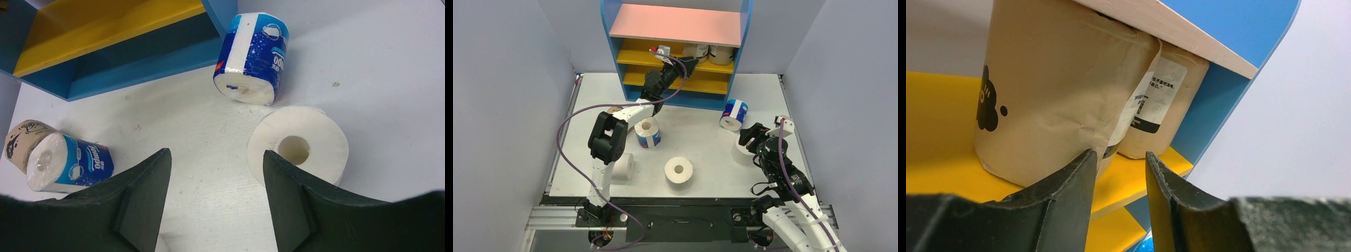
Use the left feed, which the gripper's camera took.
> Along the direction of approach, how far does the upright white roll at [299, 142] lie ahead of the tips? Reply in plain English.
The upright white roll at [299, 142] lies ahead of the gripper tips, along the gripper axis, by 7.9 cm.
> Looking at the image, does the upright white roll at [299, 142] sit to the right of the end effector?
Yes.
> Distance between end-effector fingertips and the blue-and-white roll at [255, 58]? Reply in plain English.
The Euclidean distance from the gripper fingertips to the blue-and-white roll at [255, 58] is 21.5 cm.
